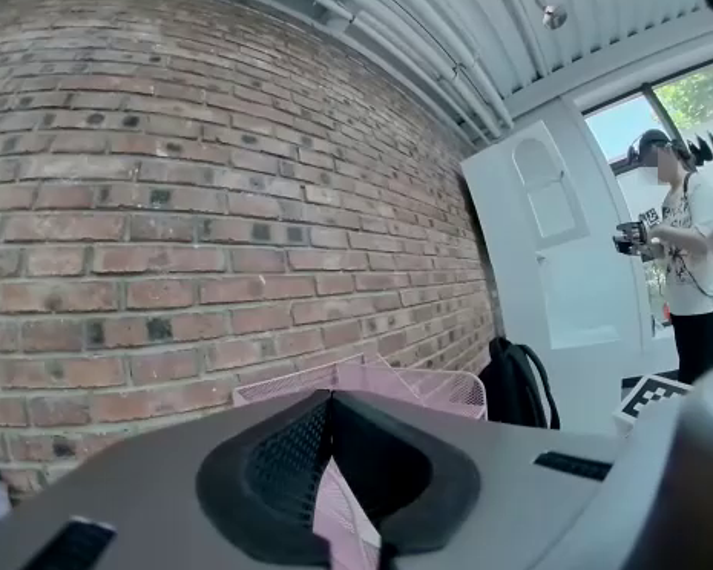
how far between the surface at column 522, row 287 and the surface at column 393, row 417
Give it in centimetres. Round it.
Somewhere around 135 centimetres.
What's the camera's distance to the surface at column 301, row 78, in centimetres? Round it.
Roughly 61 centimetres.
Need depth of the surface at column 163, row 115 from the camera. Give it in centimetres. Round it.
Somewhere near 32 centimetres.
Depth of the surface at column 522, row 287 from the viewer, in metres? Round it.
1.11 metres or so.
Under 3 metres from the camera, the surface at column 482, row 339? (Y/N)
Y
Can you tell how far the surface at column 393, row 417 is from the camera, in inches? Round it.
Depth: 3 inches.
